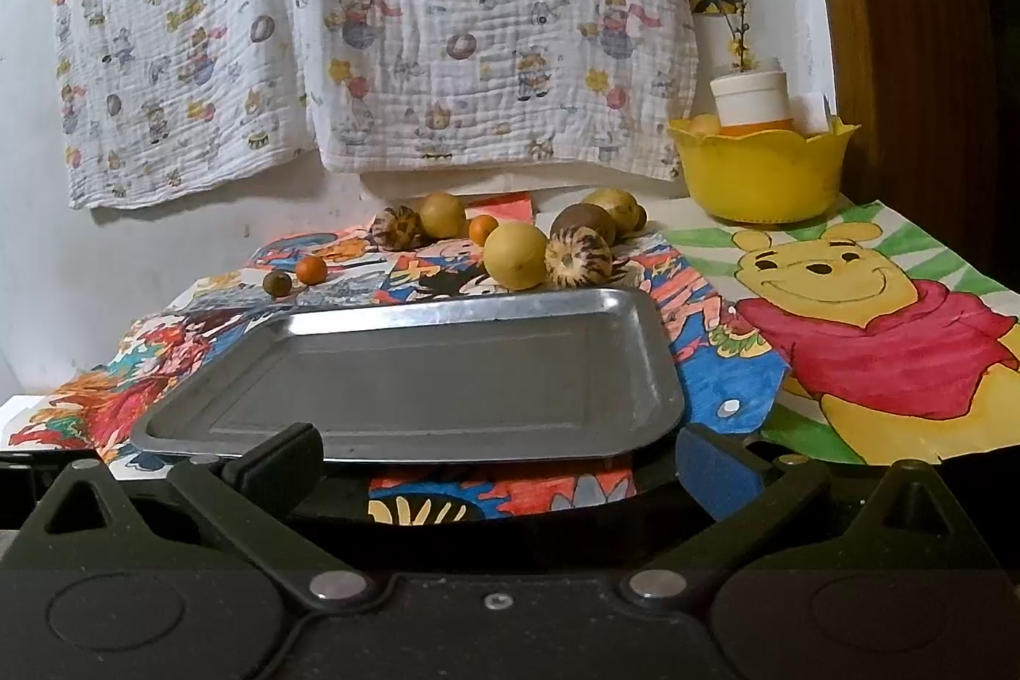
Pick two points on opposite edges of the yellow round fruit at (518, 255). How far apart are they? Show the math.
Actual size ≈ 5.0 cm
Endpoints: (483, 254), (544, 257)
Size in pixels = √((544 - 483)² + (257 - 254)²) = 61 px
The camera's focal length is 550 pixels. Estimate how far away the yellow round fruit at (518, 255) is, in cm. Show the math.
Distance = focal length · actual size / size in pixels = 550 · 5.0 / 61 = 45.1 cm
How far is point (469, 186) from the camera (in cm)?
66.6
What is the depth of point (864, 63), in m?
0.449
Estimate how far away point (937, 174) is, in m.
0.460
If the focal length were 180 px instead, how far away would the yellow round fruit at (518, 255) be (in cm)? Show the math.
Distance = focal length · actual size / size in pixels = 180 · 5.0 / 61 = 14.8 cm
